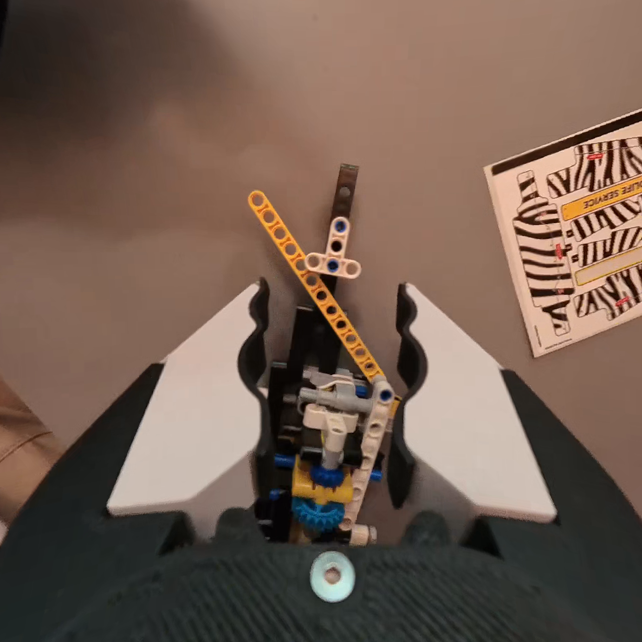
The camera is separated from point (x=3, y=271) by 180 millimeters.
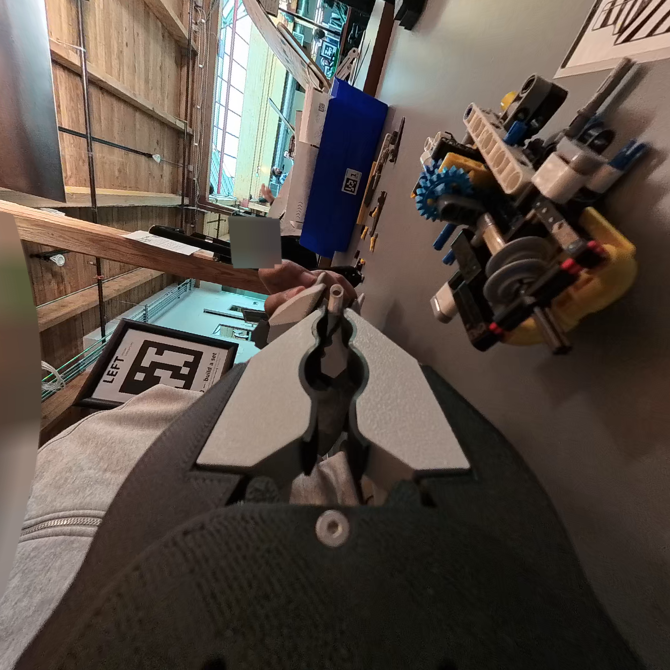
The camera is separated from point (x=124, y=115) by 3779 millimeters.
